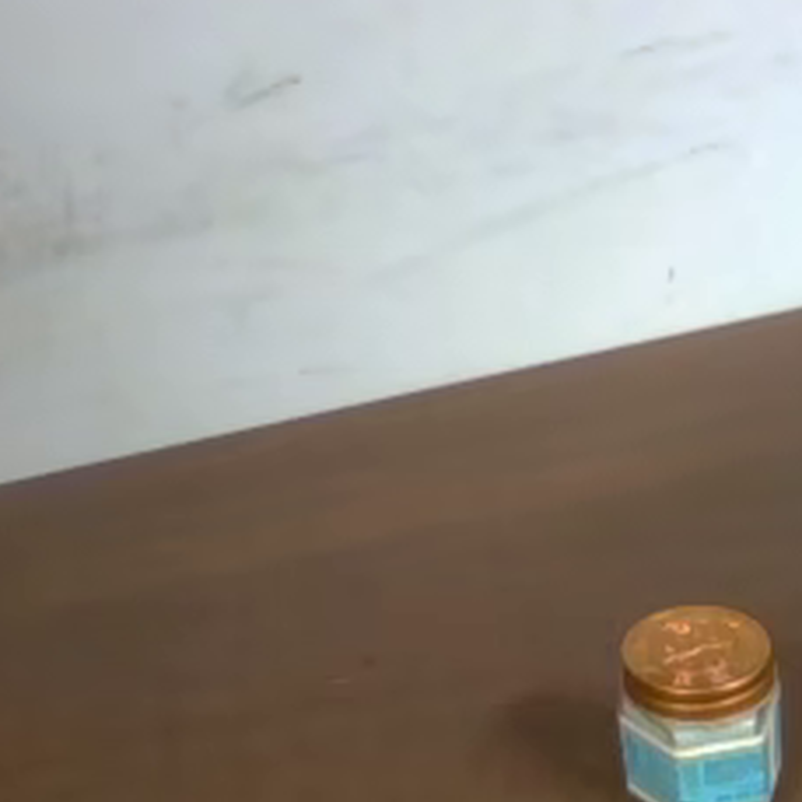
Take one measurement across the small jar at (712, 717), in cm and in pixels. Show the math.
Real span ≈ 4.0 cm
Endpoints: (621, 717), (775, 717)
Span in the image = 775 - 621 = 154 px
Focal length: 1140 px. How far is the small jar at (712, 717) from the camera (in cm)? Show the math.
Depth = focal length * real span / span in the image = 1140 * 4.0 / 154 = 29.6 cm
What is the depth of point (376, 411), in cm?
61.4
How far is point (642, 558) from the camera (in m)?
0.441
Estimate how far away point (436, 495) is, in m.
0.522
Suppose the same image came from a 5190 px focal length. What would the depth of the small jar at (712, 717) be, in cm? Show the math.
Depth = focal length * real span / span in the image = 5190 * 4.0 / 154 = 134.8 cm
